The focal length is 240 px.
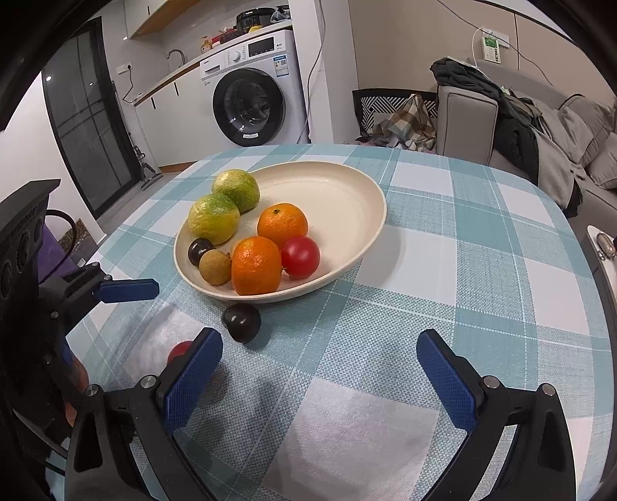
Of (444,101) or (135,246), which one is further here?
(444,101)

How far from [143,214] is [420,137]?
1355 mm

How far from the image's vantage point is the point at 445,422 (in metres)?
0.095

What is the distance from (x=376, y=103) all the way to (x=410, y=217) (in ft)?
4.525

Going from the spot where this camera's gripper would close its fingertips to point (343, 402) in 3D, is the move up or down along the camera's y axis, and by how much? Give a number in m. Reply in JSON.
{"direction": "down", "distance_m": 0.038}

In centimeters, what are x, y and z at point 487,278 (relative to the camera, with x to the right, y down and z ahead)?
(13.2, 0.9, 15.3)

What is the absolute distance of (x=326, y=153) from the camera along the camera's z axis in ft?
1.129

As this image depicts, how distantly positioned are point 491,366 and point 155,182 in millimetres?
2488

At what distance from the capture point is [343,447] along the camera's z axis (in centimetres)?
9.7

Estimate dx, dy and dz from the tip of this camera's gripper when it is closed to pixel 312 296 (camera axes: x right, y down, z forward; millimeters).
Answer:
(-7, -15, 38)

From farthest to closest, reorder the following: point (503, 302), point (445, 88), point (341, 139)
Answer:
point (341, 139), point (445, 88), point (503, 302)

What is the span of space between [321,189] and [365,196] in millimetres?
56

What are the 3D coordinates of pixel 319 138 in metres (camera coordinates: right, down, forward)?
(-0.002, -0.647, 1.070)

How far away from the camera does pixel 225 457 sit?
3.74 inches

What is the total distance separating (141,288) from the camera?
15.2cm

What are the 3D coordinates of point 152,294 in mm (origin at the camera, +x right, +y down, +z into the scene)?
(-142, 24, 162)

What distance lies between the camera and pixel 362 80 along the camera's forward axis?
3.705ft

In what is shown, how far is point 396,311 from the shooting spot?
15.0 cm

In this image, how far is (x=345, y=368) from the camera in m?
0.129

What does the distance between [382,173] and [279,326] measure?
0.229 m

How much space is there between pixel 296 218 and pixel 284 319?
2.96 inches

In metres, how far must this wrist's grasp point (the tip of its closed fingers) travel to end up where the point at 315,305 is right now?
0.034

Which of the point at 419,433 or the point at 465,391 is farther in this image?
the point at 419,433

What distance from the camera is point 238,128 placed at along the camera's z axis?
108.2cm

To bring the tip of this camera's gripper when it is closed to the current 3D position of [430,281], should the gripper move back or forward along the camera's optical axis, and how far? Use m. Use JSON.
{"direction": "forward", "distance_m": 0.031}

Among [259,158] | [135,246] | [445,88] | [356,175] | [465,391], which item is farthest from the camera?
[445,88]

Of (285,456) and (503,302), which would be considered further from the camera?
(503,302)
